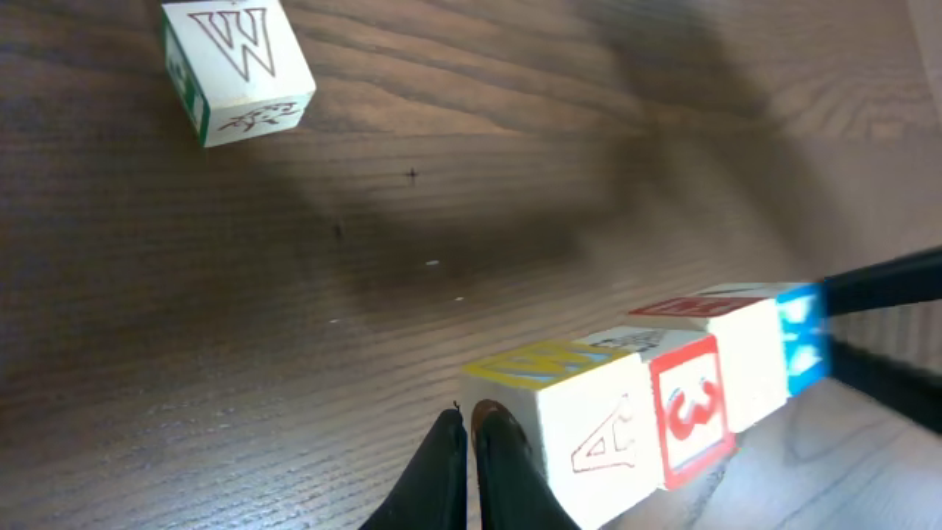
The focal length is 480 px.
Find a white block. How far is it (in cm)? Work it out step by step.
Position in the image: (237, 65)
Endpoints: (173, 79), (299, 49)
Apparent size = √((299 - 173)² + (79 - 49)²) = 130 px
True size ≈ 3.7 cm
Depth = focal length × true size / apparent size = 480 × 3.7 / 130 = 13.7 cm
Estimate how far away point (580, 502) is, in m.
0.088
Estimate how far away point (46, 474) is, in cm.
11.8
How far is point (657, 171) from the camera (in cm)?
27.4
